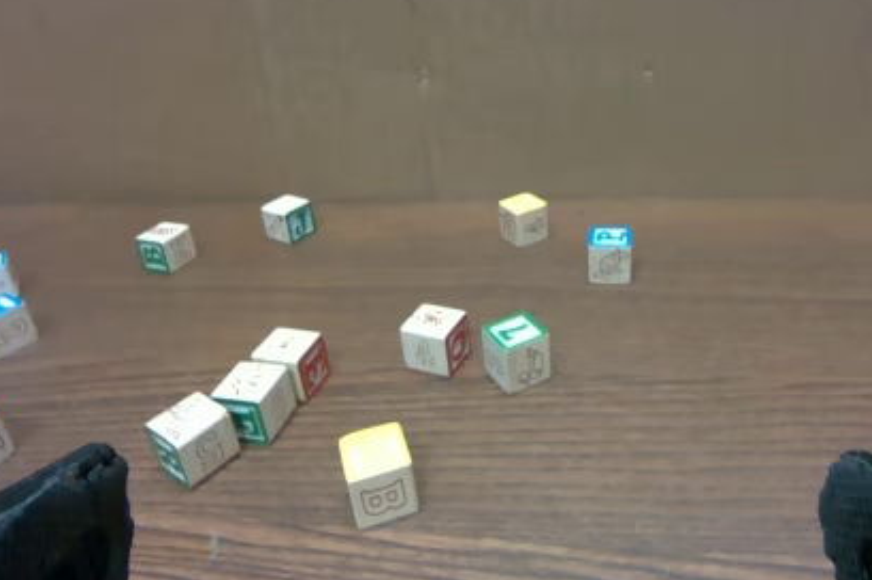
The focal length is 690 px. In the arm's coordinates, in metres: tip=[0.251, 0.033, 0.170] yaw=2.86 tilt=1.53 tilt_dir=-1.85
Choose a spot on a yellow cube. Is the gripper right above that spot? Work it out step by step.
Yellow cube: at (376, 474)
Going straight down, the gripper lands: below the picture
Gap right in the picture ~ -0.063 m
Gap up in the picture ~ 0.154 m
Picture right, in the arm's axes = (cos(yaw), sin(yaw)) = (cos(2.86), sin(2.86)) = (-0.961, 0.278)
Picture up, in the arm's axes = (-sin(yaw), cos(yaw)) = (-0.278, -0.961)
Move = gap right * picture right + gap up * picture up = -0.063 * (-0.961, 0.278) + 0.154 * (-0.278, -0.961) = (0.018, -0.166) m
New position = tip + move = (0.251, 0.033) + (0.018, -0.166) = (0.269, -0.133) m
Length of the move = sqrt(0.018**2 + (-0.166)**2) = 0.167 m
Lined up (within 0.02 m)? 0.167 >= 0.02, so no
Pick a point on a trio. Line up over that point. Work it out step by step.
Trio: at (254, 401)
Going straight down, the gripper lands: below the picture
Gap right in the picture ~ -0.137 m
Gap up in the picture ~ 0.210 m
Picture right, in the arm's axes = (cos(yaw), sin(yaw)) = (cos(2.86), sin(2.86)) = (-0.961, 0.278)
Picture up, in the arm's axes = (-sin(yaw), cos(yaw)) = (-0.278, -0.961)
Move = gap right * picture right + gap up * picture up = -0.137 * (-0.961, 0.278) + 0.210 * (-0.278, -0.961) = (0.073, -0.240) m
New position = tip + move = (0.251, 0.033) + (0.073, -0.240) = (0.324, -0.207) m
Length of the move = sqrt(0.073**2 + (-0.240)**2) = 0.251 m
Already lined up (within 0.02 m)? 0.251 >= 0.02, so no
